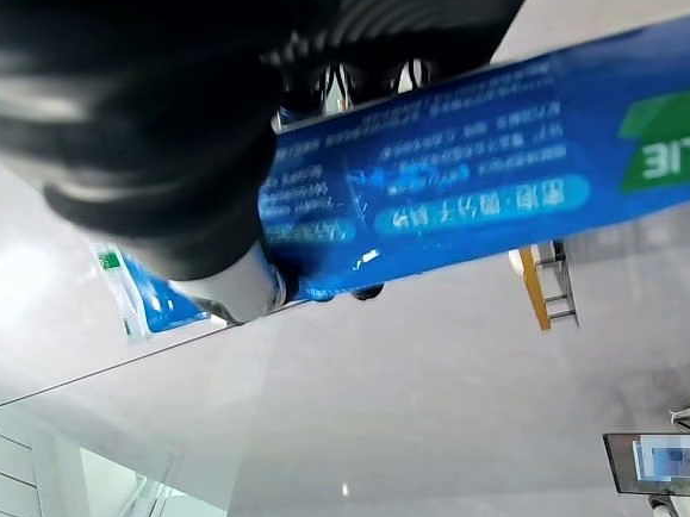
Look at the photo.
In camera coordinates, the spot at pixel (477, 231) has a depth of 10.4 cm.
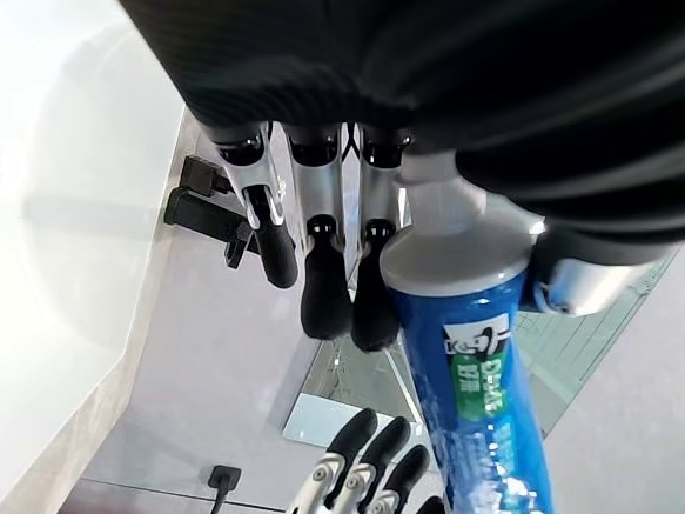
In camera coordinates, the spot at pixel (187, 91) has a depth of 7.8 cm.
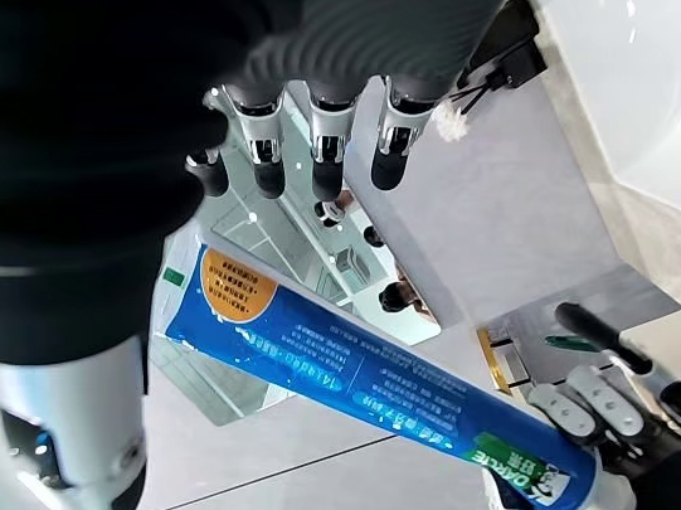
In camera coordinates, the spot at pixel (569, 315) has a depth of 23.3 cm.
